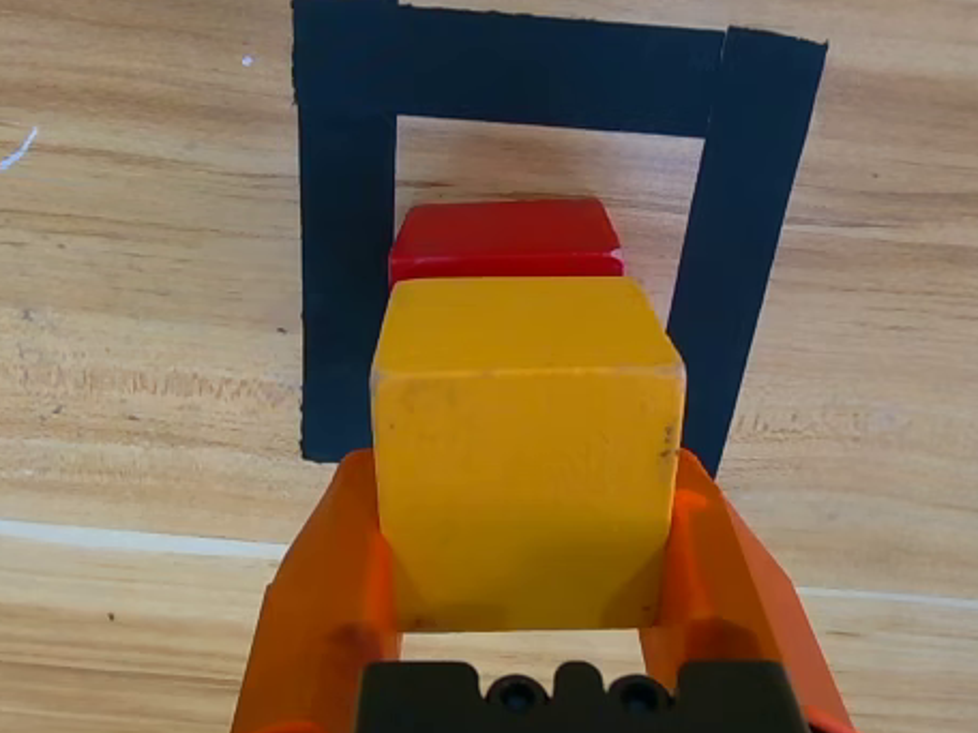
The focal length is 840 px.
**If a sideways scanning beam hits the taped rectangle after the red cube seen at (505, 238), is it travelling toward the left or right?**
left

**From the camera's view, does putting your hand on the right side of the taped rectangle and pushing move the taped rectangle toward the red cube seen at (505, 238)?**
no

**If the yellow cube seen at (526, 449) gets picked up only if it is not farther from the camera than the taped rectangle, does the yellow cube seen at (526, 449) get picked up?**
yes

